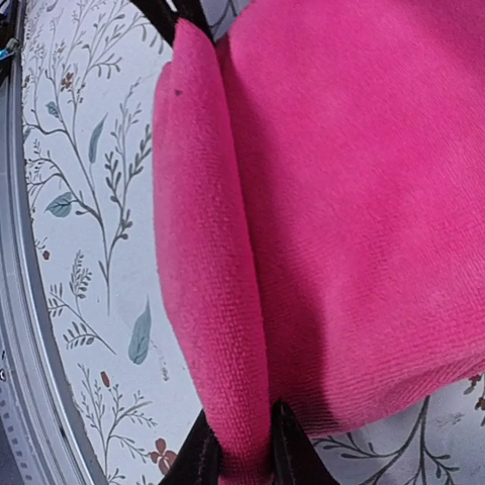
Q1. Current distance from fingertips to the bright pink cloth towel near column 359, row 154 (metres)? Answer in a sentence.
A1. The gap between the jaw tips and the bright pink cloth towel near column 359, row 154 is about 0.082 m.

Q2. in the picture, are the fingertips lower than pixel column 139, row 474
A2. No.

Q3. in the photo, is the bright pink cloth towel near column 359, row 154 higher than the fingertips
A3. Yes.

